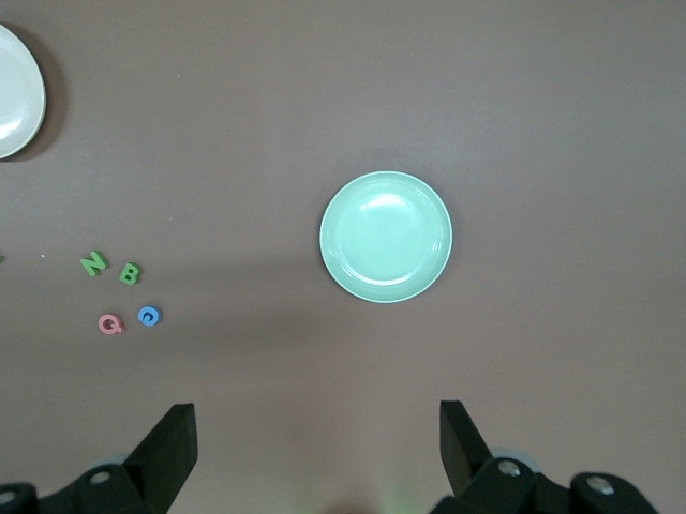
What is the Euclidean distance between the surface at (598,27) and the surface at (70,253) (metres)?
Roughly 0.864 m.

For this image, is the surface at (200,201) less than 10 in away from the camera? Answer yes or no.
no

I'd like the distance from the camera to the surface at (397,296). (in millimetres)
Roughly 636 mm.

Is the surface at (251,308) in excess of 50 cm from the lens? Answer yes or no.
yes

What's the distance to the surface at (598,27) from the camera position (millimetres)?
Around 595 mm.

